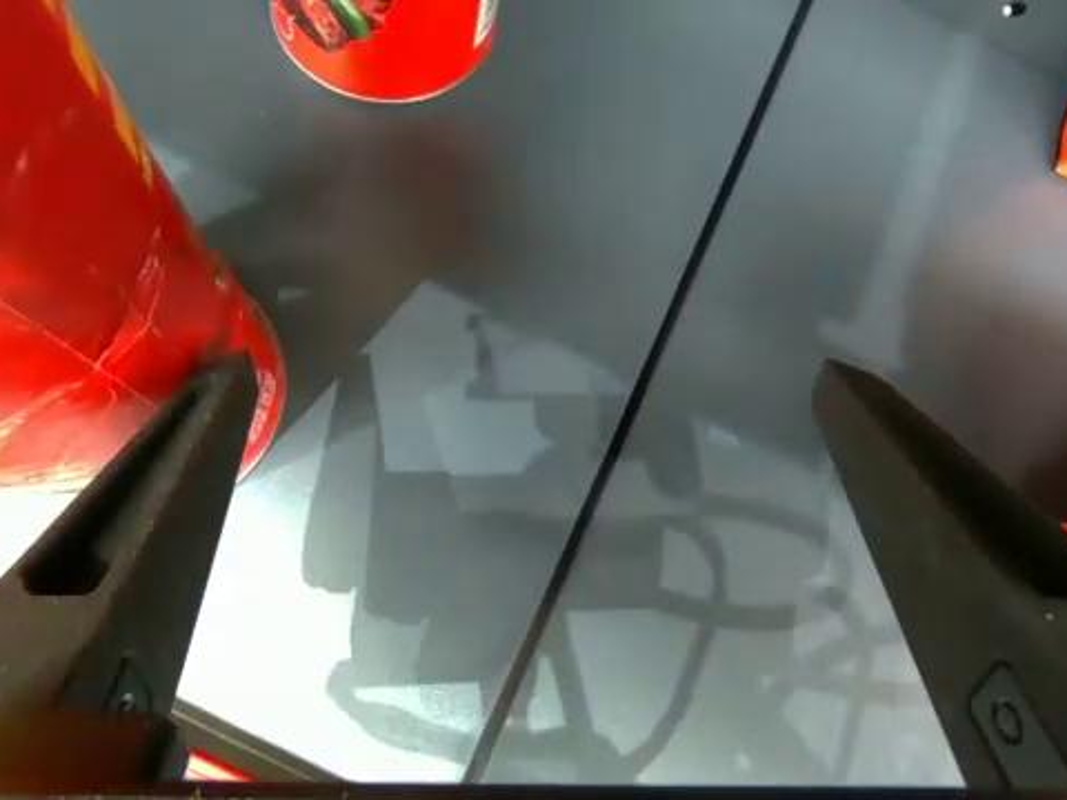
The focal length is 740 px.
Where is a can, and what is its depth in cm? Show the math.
Position in the image: (390, 52)
Edges: (285, 51), (487, 51)
Size in the image = 487 − 285 = 202 px
Actual size ≈ 6.2 cm
Depth = focal length × actual size / size in the image = 740 × 6.2 / 202 = 22.7 cm
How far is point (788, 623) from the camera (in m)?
0.20
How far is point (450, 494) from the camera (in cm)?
20.3
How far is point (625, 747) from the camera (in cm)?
19.1
